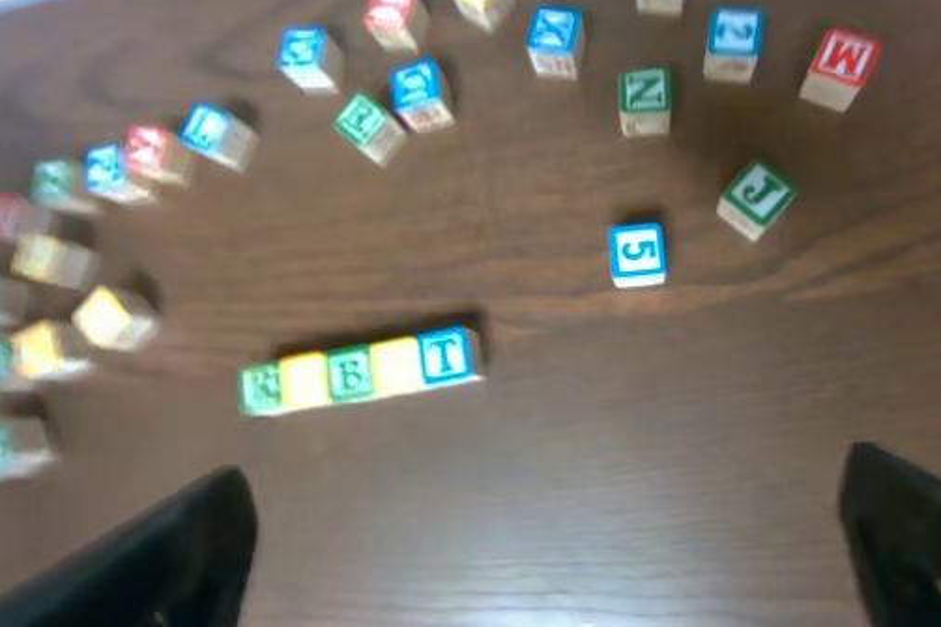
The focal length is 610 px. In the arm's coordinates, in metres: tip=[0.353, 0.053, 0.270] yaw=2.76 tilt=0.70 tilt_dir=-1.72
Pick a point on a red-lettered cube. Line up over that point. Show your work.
Red-lettered cube: pixel (397, 15)
Spot straight below the gripper: (624, 458)
Gap right in the picture ≈ -0.140 m
Gap up in the picture ≈ 0.289 m
Picture right, in the arm's axes = (cos(yaw), sin(yaw)) = (cos(2.76), sin(2.76)) = (-0.928, 0.372)
Picture up, in the arm's axes = (-sin(yaw), cos(yaw)) = (-0.372, -0.928)
Move = gap right · picture right + gap up · picture up = -0.140 · (-0.928, 0.372) + 0.289 · (-0.372, -0.928) = (0.022, -0.320) m
New position = tip + move = (0.353, 0.053) + (0.022, -0.320) = (0.375, -0.267) m
Distance to move = √(0.022² + (-0.320)²) = 0.321 m
Lined up before the move (within 0.02 m)? 0.321 ≥ 0.02, so no
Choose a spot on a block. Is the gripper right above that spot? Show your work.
Block: pixel (846, 57)
Spot straight below the gripper: (624, 458)
Gap right in the picture ≈ 0.137 m
Gap up in the picture ≈ 0.225 m
Picture right, in the arm's axes = (cos(yaw), sin(yaw)) = (cos(2.76), sin(2.76)) = (-0.928, 0.372)
Picture up, in the arm's axes = (-sin(yaw), cos(yaw)) = (-0.372, -0.928)
Move = gap right · picture right + gap up · picture up = 0.137 · (-0.928, 0.372) + 0.225 · (-0.372, -0.928) = (-0.211, -0.158) m
New position = tip + move = (0.353, 0.053) + (-0.211, -0.158) = (0.142, -0.105) m
Distance to move = √((-0.211)² + (-0.158)²) = 0.264 m
Lined up (within 0.02 m)? 0.264 ≥ 0.02, so no
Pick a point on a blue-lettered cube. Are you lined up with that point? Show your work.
Blue-lettered cube: pixel (635, 240)
Spot straight below the gripper: (624, 458)
Gap right in the picture ≈ 0.012 m
Gap up in the picture ≈ 0.122 m
Picture right, in the arm's axes = (cos(yaw), sin(yaw)) = (cos(2.76), sin(2.76)) = (-0.928, 0.372)
Picture up, in the arm's axes = (-sin(yaw), cos(yaw)) = (-0.372, -0.928)
Move = gap right · picture right + gap up · picture up = 0.012 · (-0.928, 0.372) + 0.122 · (-0.372, -0.928) = (-0.057, -0.109) m
New position = tip + move = (0.353, 0.053) + (-0.057, -0.109) = (0.296, -0.056) m
Distance to move = √((-0.057)² + (-0.109)²) = 0.123 m
Lined up (within 0.02 m)? 0.123 ≥ 0.02, so no
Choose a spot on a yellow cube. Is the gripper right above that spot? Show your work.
Yellow cube: pixel (397, 373)
Spot straight below the gripper: (624, 458)
Gap right in the picture ≈ -0.131 m
Gap up in the picture ≈ 0.049 m
Picture right, in the arm's axes = (cos(yaw), sin(yaw)) = (cos(2.76), sin(2.76)) = (-0.928, 0.372)
Picture up, in the arm's axes = (-sin(yaw), cos(yaw)) = (-0.372, -0.928)
Move = gap right · picture right + gap up · picture up = -0.131 · (-0.928, 0.372) + 0.049 · (-0.372, -0.928) = (0.103, -0.094) m
New position = tip + move = (0.353, 0.053) + (0.103, -0.094) = (0.456, -0.041) m
Distance to move = √(0.103² + (-0.094)²) = 0.139 m
Lined up (within 0.02 m)? 0.139 ≥ 0.02, so no
